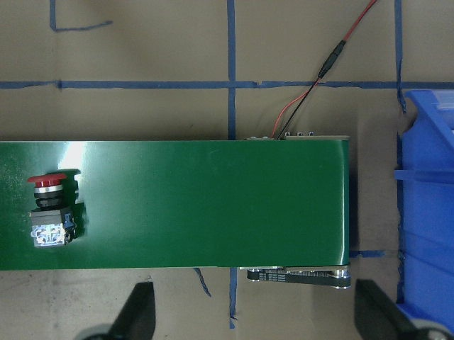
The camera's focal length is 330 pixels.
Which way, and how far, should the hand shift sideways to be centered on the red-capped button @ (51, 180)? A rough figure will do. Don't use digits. twenty-one centimetres left
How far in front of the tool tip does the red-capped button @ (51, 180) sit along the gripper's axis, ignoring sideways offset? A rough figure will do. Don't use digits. twenty-one centimetres
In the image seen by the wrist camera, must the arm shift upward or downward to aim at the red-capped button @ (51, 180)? up
